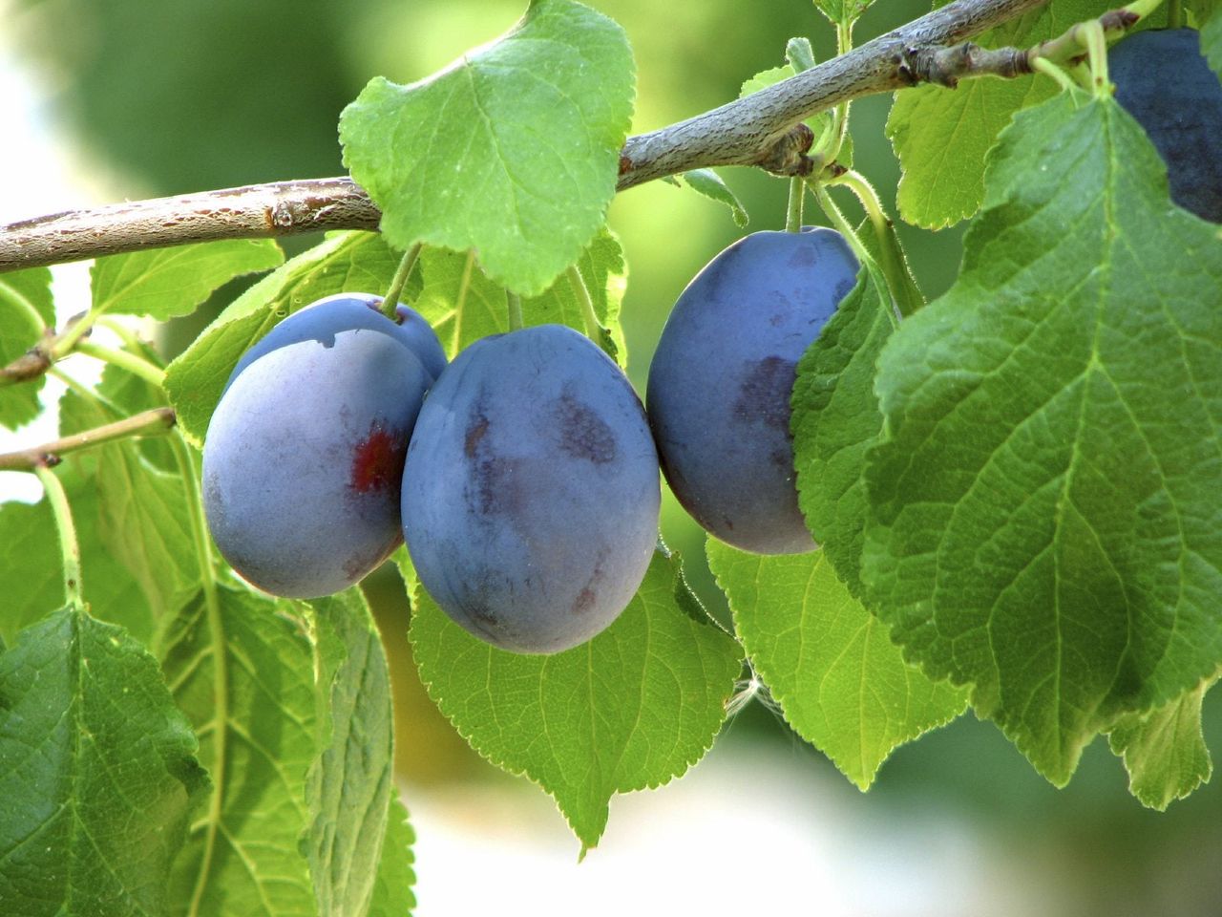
What distance is there between the plum at <532, 489> and the surface at <998, 411>?
=> 0.063 m
Is the plum at <532, 489> more distant from the camera than 0.12 m? (Y/N)
=> Y
What distance is the surface at <998, 411> from the camera at?
=> 0.266 m
Please report the distance between the lens and the surface at <562, 165>.
=> 0.279 m
So how far away from us is the surface at <1001, 173> in this picture?
=> 0.273 m
What distance separates the surface at <980, 563> from the camera?
=> 0.268 m
What's the 3D distance the surface at <1001, 173> to the surface at <562, 165>?
=> 0.057 m
